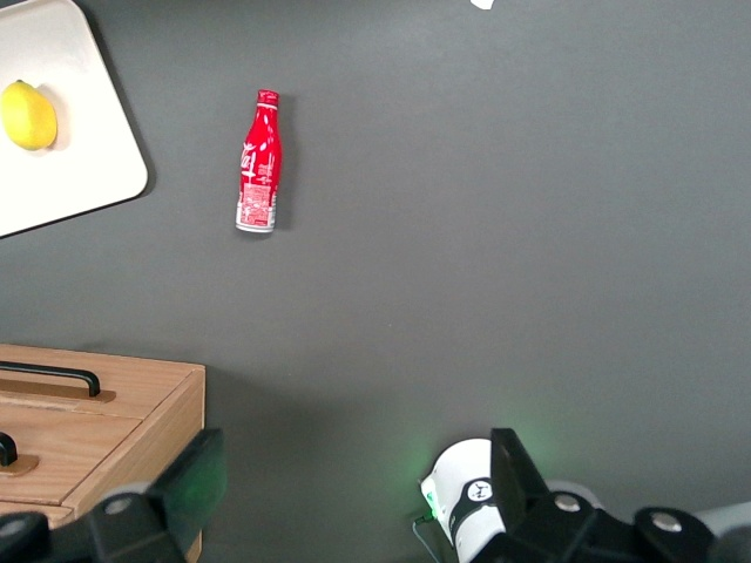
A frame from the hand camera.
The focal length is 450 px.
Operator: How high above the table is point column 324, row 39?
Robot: Approx. 0.000 metres
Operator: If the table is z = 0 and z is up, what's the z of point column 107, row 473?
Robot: Approx. 0.252 metres
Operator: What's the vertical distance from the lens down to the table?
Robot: Approx. 0.672 metres
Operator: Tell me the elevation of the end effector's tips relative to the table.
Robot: Approx. 0.534 metres
